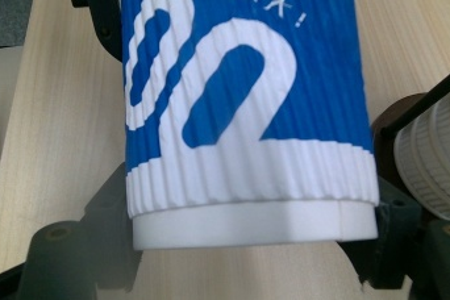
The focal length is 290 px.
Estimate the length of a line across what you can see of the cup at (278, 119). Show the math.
Real span ~ 5.5 cm
Opposite edges: (127, 124), (366, 117)
Span in the image = sqrt((366 - 127)**2 + (124 - 117)**2) = 239 px
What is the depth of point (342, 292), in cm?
15.7
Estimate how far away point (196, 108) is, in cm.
5.7
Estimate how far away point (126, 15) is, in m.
0.067
